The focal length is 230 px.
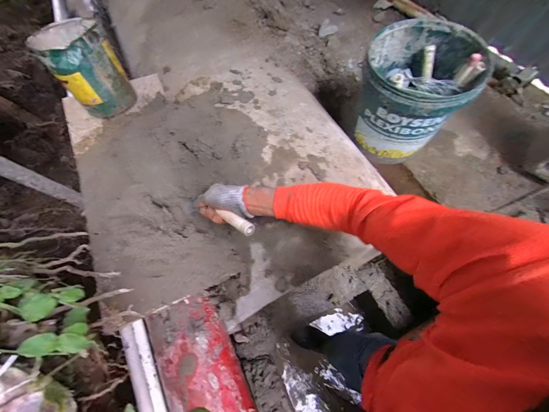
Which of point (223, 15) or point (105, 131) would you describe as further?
point (223, 15)

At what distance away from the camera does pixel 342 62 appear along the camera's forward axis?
3.498ft

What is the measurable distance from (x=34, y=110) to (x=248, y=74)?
1.02 meters

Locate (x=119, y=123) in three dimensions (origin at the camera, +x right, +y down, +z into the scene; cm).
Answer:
(-50.1, -26.7, 75.8)

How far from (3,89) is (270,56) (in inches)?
43.55

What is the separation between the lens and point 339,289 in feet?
3.70

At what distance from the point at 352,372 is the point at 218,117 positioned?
54.31 inches

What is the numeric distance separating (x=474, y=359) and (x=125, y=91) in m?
0.97

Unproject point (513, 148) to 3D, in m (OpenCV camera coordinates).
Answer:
(0.973, -0.234, 0.954)

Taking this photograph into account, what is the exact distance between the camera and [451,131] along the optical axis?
2.962 ft

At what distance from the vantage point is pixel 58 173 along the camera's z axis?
1.00 m

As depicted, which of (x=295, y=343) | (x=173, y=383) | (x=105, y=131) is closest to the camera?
(x=173, y=383)

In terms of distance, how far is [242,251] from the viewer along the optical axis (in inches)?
23.24

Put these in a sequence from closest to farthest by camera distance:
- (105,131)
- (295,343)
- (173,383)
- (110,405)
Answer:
1. (110,405)
2. (173,383)
3. (105,131)
4. (295,343)

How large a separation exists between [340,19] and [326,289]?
52.38 inches

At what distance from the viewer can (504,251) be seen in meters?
0.17

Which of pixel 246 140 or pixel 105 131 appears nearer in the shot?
pixel 246 140

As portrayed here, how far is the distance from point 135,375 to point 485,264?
0.67 meters

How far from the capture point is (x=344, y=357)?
126.4 centimetres

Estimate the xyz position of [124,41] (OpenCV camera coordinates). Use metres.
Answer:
(-0.736, -0.805, 1.146)

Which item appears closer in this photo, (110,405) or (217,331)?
(110,405)

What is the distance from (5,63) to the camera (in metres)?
1.00

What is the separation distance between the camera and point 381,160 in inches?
33.22
